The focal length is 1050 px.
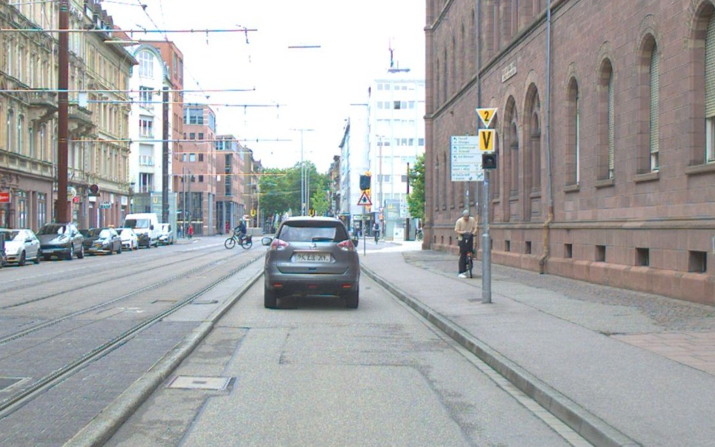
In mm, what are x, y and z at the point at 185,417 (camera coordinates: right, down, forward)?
(-1404, 1502, 8543)

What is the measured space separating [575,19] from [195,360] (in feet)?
61.1

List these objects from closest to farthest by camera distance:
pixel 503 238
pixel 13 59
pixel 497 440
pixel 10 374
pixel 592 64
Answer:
pixel 497 440
pixel 10 374
pixel 592 64
pixel 503 238
pixel 13 59

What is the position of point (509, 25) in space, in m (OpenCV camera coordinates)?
(5.49, -6.81, 38.19)

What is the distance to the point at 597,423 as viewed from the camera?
7.89 meters

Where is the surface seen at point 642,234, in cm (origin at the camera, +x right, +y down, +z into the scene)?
(594, 22, 2211)

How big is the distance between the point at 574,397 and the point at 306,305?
39.9ft

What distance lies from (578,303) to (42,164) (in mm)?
50837

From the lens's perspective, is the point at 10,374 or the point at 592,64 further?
the point at 592,64

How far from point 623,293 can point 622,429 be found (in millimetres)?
13779

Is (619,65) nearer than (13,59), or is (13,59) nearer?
(619,65)

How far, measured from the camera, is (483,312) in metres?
17.8

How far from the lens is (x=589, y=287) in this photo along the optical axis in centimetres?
2373

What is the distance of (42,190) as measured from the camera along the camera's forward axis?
209 ft

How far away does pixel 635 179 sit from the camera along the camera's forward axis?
74.5ft

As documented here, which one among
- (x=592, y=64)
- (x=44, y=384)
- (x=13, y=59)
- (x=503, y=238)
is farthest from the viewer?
(x=13, y=59)

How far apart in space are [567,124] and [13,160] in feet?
123

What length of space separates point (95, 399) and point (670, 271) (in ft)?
46.4

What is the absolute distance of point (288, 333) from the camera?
15288 millimetres

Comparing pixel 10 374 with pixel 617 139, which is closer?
pixel 10 374

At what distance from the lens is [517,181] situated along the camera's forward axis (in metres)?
38.1

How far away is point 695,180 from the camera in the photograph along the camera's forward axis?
1939 centimetres

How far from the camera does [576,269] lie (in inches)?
1069
